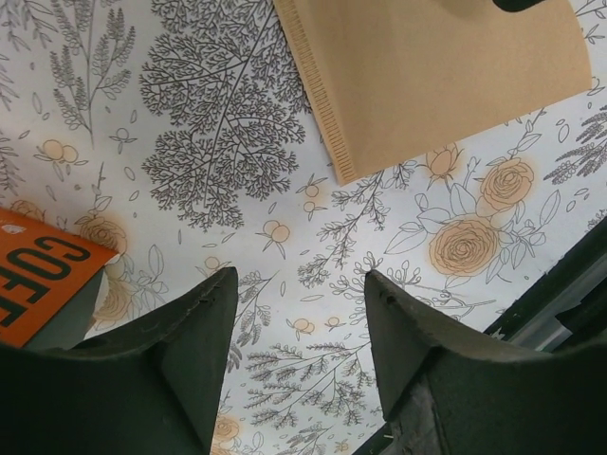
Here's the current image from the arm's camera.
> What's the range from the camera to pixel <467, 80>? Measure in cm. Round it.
17 cm.
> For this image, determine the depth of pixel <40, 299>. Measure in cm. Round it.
15 cm.
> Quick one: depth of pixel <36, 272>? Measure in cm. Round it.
16 cm.
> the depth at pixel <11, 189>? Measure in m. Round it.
0.19 m.
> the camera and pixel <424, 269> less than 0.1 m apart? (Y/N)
N.
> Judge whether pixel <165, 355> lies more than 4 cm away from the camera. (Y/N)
Y.
